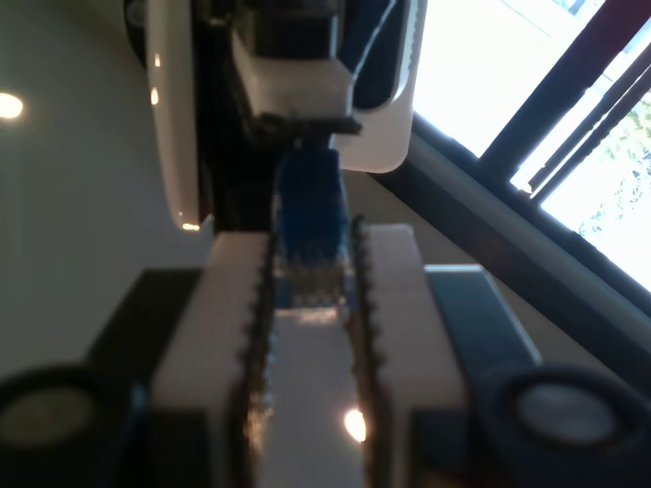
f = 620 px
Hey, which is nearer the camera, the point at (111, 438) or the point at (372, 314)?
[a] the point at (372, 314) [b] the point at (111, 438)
b
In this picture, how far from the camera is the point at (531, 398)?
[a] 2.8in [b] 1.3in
a
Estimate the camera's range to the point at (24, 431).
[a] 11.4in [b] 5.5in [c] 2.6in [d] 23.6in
c
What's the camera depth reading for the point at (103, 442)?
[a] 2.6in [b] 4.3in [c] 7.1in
a
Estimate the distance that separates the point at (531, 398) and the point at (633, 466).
0.5in
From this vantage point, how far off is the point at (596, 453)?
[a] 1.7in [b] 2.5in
b
